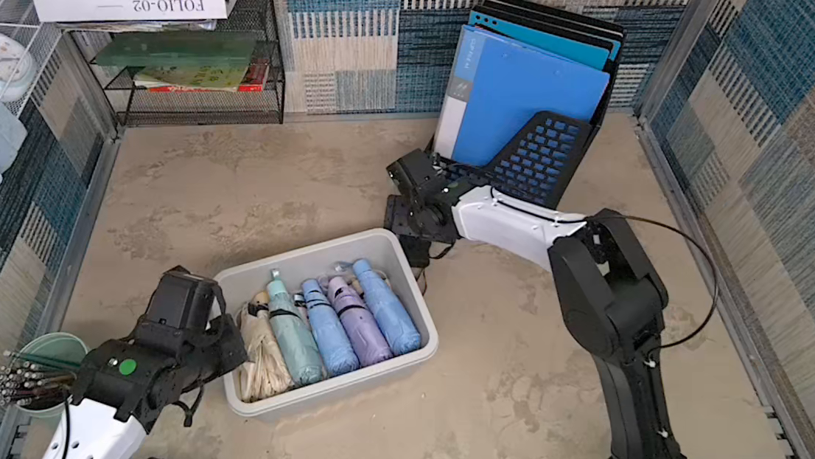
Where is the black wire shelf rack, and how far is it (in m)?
(228, 69), 1.043 m
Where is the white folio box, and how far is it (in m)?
(130, 1), 0.801 m
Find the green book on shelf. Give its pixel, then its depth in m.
(152, 57), 0.950 m
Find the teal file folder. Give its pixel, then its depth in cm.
(476, 18), 96.0 cm
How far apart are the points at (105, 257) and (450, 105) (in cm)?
68.7
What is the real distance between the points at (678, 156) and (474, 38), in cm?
56.6
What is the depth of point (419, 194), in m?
0.805
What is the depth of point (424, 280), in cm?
96.9
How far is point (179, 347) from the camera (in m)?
0.573
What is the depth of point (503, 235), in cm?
66.2
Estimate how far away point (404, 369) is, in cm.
75.0
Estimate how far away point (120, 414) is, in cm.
49.0
